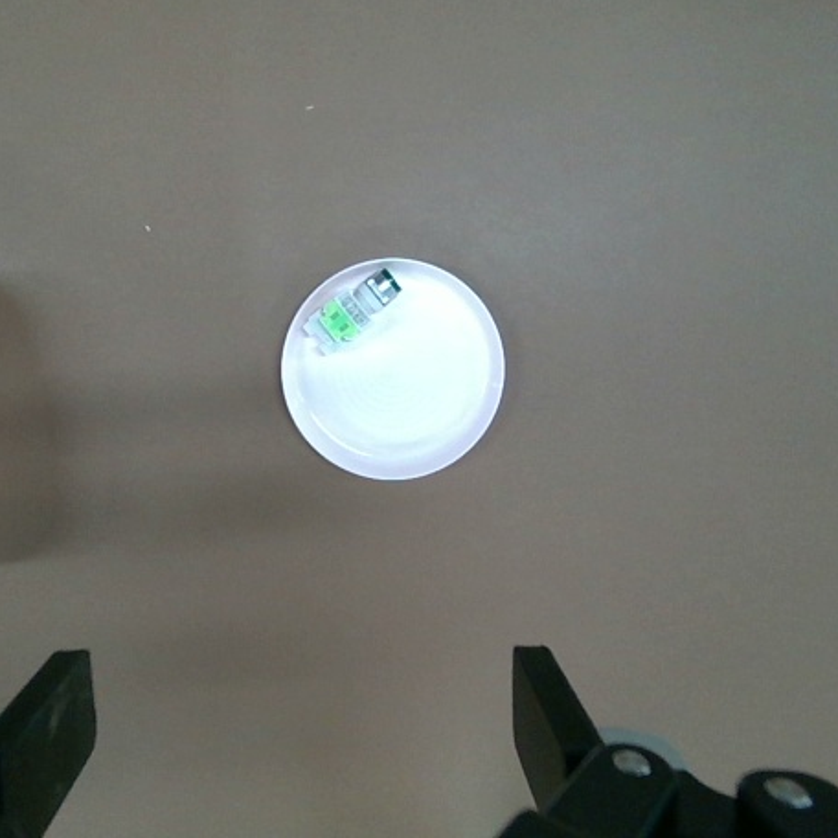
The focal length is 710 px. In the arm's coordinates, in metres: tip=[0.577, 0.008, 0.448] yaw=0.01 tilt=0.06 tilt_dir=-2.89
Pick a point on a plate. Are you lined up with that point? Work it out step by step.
Plate: pixel (396, 405)
Where the gripper would land: (363, 401)
Gap right in the image ≈ 0.027 m
Gap up in the image ≈ -0.004 m
Image right, in the arm's axes = (cos(yaw), sin(yaw)) = (cos(0.01), sin(0.01)) = (1.000, 0.010)
Image up, in the arm's axes = (-sin(yaw), cos(yaw)) = (-0.010, 1.000)
Move = gap right × image right + gap up × image up = 0.027 × (1.000, 0.010) + (-0.004) × (-0.010, 1.000) = (0.027, -0.004) m
Target = tip + move = (0.577, 0.008) + (0.027, -0.004) = (0.604, 0.004) m
Length of the move = √(0.027² + (-0.004)²) = 0.027 m
Lined up (within 0.02 m)? 0.027 ≥ 0.02, so no
